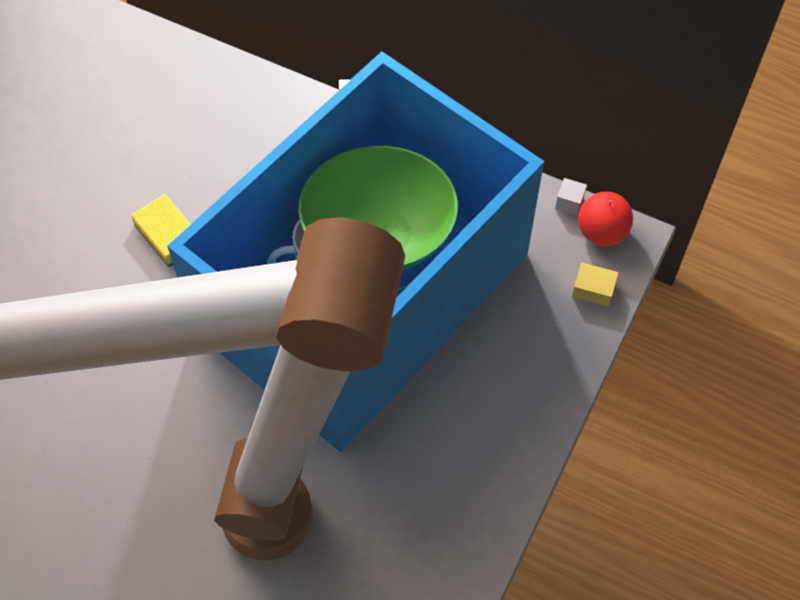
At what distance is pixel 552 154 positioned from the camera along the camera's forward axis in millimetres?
2245

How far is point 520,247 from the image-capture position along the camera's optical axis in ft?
5.415

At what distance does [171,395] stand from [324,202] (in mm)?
315

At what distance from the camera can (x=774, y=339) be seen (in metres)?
2.357

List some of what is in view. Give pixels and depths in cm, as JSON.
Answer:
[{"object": "sponge", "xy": [160, 225], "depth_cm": 168.9}, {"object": "bowl", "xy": [385, 196], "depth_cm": 161.7}]

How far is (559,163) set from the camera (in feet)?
7.406

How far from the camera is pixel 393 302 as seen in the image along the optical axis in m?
0.978

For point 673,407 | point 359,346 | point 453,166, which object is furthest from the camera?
point 673,407

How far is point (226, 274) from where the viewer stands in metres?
0.998

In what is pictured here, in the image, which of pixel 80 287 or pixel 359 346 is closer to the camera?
pixel 359 346

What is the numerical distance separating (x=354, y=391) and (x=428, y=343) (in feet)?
0.524

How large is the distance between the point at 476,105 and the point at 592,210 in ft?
2.055

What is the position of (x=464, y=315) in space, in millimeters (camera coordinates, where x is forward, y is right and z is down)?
(1632, 84, 20)

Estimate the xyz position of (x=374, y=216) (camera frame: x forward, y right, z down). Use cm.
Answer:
(160.4, -3.3, -10.7)

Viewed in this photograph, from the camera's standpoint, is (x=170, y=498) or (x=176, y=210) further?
(x=176, y=210)

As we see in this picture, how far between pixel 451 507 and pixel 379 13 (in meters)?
0.975

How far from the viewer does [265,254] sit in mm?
1642

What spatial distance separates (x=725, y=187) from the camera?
8.274 ft
